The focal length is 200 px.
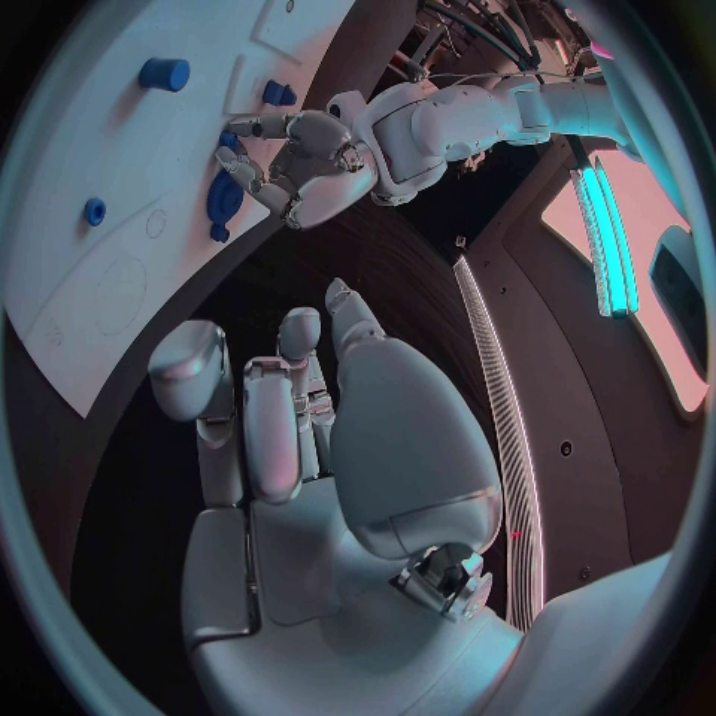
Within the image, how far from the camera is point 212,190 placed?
0.535 ft

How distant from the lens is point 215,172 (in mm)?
161

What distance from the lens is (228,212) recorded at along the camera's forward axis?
194 mm
